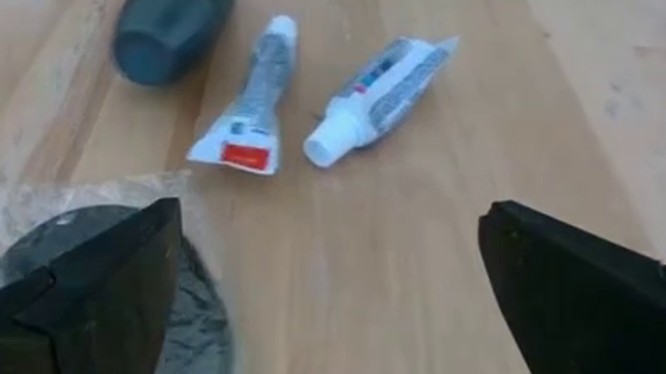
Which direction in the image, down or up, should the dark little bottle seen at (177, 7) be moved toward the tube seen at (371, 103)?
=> down
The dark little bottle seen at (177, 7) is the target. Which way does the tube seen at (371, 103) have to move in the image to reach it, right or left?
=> left
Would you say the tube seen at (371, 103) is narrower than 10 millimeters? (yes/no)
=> no
